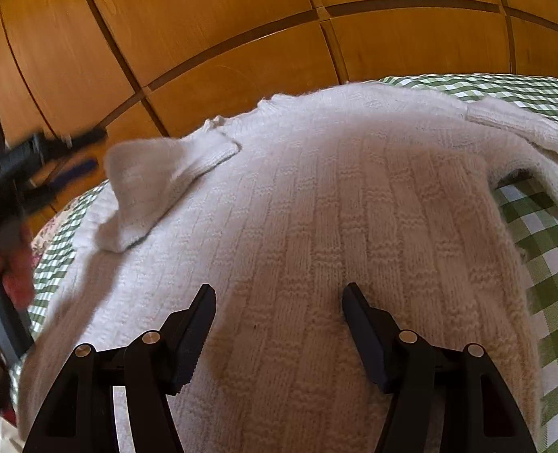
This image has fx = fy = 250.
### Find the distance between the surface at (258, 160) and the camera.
Approx. 21.7 cm

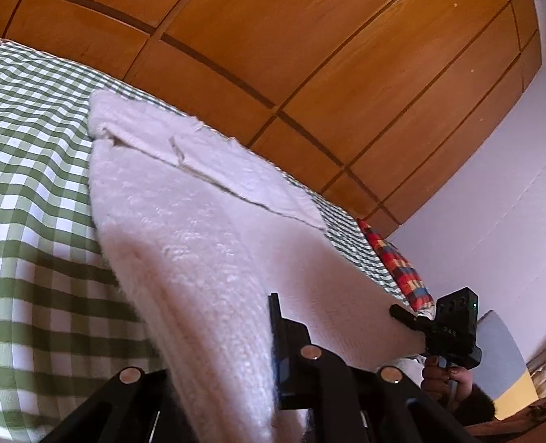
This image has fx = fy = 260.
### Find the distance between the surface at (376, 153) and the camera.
Approx. 97.2 cm

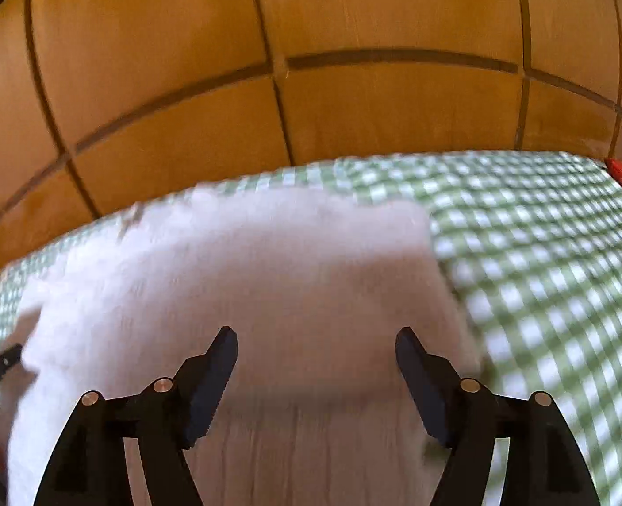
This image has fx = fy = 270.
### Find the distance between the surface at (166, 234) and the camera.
Approx. 25.6 cm

